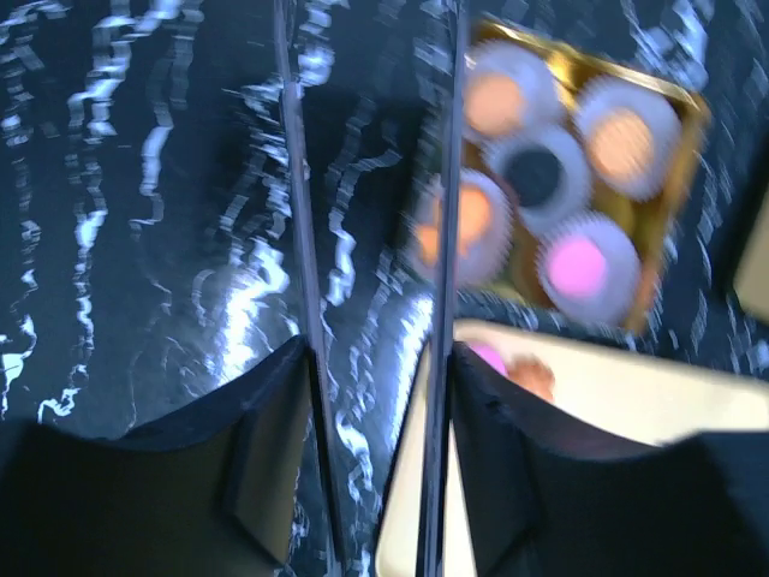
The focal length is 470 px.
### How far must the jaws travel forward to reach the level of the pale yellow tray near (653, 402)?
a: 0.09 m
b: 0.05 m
a

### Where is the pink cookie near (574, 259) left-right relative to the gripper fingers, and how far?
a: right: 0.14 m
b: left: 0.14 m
a

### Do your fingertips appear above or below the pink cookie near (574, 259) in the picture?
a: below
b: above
a

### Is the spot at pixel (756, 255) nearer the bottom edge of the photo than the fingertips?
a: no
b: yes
a

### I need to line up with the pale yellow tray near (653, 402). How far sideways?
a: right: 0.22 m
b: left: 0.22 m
a

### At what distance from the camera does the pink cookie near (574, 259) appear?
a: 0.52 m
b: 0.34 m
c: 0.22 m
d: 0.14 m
b

